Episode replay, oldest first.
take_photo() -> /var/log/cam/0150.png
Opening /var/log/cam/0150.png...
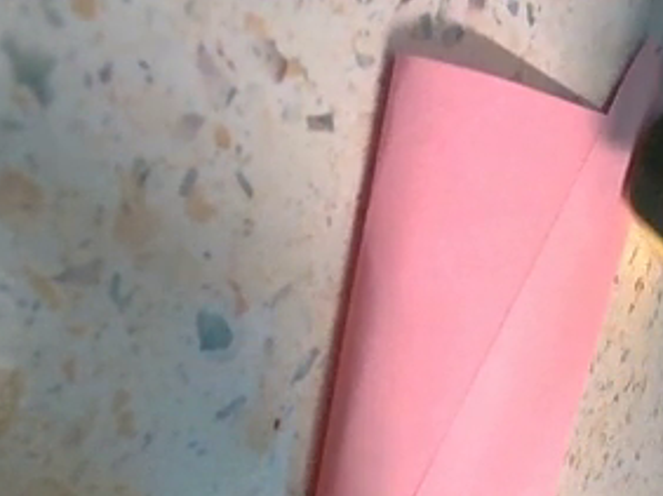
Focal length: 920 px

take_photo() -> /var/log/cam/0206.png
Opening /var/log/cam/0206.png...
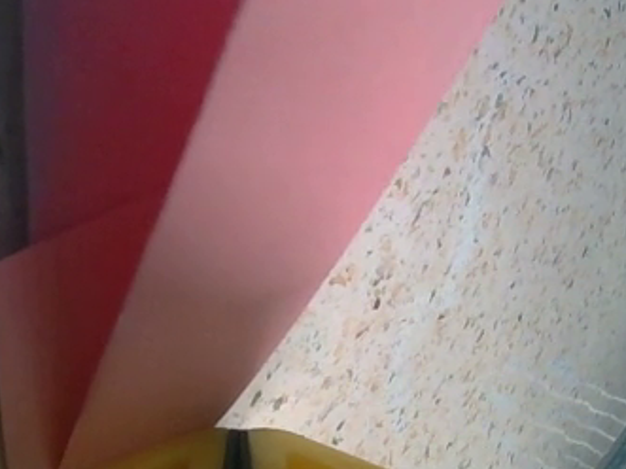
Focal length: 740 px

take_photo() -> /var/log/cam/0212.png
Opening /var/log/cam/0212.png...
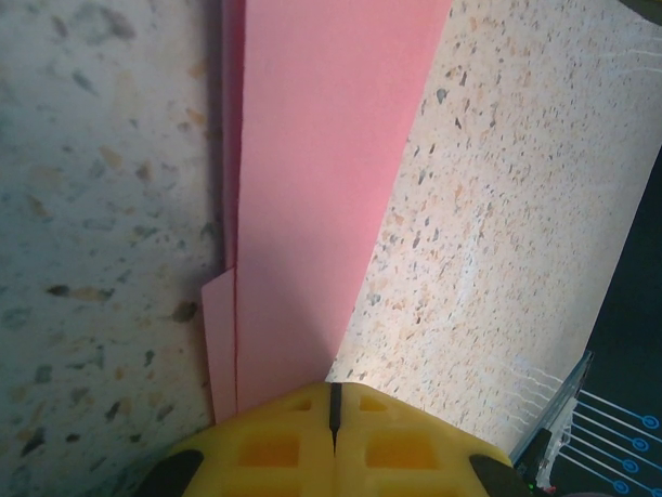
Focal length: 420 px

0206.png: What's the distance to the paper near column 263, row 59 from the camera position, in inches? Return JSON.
{"answer_in": 2.1}
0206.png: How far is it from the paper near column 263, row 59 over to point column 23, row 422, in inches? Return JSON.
{"answer_in": 1.6}
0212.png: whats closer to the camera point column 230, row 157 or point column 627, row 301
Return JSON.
{"answer": "point column 230, row 157"}
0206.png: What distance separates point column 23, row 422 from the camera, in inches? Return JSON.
{"answer_in": 2.6}
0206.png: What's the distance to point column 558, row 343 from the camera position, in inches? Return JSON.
{"answer_in": 9.5}
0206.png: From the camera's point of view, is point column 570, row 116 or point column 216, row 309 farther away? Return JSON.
{"answer": "point column 570, row 116"}
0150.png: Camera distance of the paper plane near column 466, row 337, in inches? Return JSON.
{"answer_in": 3.7}
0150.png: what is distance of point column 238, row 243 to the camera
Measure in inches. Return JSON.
{"answer_in": 2.6}
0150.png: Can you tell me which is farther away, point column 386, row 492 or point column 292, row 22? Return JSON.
{"answer": "point column 386, row 492"}
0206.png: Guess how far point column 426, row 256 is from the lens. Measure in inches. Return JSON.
{"answer_in": 5.3}
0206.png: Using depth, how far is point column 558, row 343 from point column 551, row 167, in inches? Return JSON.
{"answer_in": 3.3}
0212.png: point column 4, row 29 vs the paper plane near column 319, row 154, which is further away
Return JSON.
{"answer": "paper plane near column 319, row 154"}
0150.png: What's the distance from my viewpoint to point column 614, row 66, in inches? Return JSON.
{"answer_in": 4.6}
